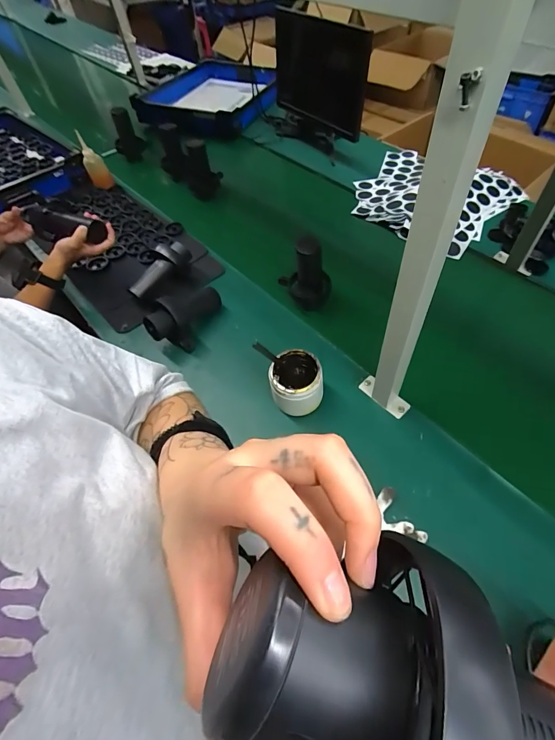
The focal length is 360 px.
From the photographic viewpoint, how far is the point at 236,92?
1.45 m

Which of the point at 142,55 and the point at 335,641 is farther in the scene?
the point at 142,55

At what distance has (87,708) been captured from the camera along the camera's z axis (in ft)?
0.60

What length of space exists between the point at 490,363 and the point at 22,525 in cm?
84.6

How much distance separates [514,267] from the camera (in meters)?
0.80

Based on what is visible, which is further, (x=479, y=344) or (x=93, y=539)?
(x=479, y=344)

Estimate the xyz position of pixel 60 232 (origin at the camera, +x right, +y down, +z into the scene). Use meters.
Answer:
(-0.473, -0.314, 0.827)

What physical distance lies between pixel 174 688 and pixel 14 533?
0.393 feet

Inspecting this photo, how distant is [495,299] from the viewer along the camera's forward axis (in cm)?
79.0

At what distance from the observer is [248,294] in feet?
2.83

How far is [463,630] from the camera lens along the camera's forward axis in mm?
124

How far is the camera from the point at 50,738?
0.17 meters

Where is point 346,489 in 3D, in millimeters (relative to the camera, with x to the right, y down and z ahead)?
(27, 43, 138)

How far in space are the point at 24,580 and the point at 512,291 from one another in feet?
3.12

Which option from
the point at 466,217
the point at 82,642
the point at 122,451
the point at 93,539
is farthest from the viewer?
the point at 466,217

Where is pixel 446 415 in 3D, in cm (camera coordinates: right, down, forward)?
(39.9, 9.8, 81.0)

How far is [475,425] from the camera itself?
0.79 metres

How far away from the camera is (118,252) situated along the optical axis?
3.125ft

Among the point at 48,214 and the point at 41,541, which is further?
the point at 48,214

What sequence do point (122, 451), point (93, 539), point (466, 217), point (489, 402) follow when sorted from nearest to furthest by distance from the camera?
point (93, 539) < point (122, 451) < point (489, 402) < point (466, 217)

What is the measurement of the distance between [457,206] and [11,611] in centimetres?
41.8

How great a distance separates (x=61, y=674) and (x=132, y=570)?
5.5 cm

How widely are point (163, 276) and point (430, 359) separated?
64.8cm
